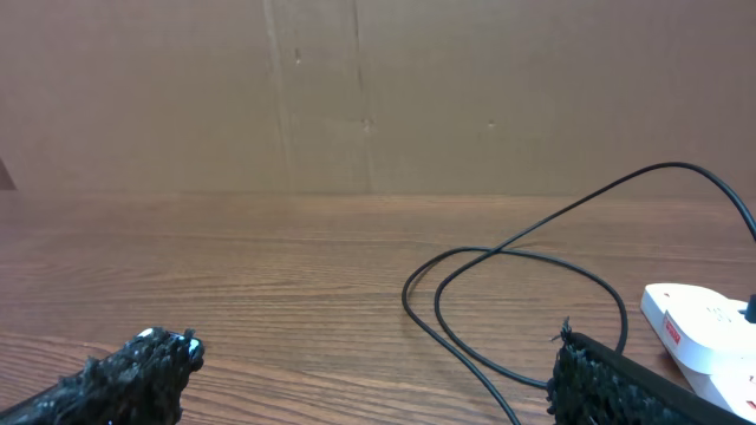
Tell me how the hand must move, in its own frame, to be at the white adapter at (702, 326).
right: 8.8 in, down: 4.3 in, forward: 5.2 in
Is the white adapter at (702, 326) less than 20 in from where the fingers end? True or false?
true
